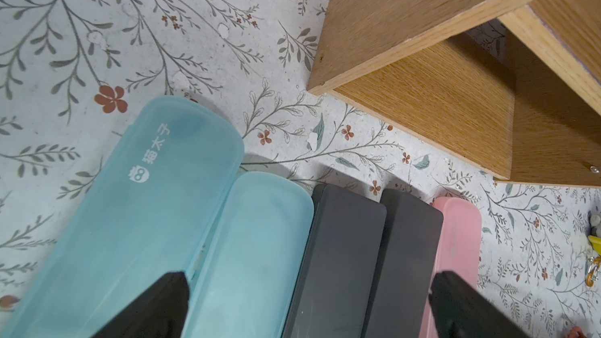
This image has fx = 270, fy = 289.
Need the left-right offset of the pink case located at (x=457, y=255) wrt the fingertips.
A. left 6.6 inches
B. right 6.6 inches
B

Guess how far the pink case located at (x=457, y=255) is from the lens.
A. 2.7 inches
B. 12.6 inches
C. 1.2 inches
D. 5.8 inches
B

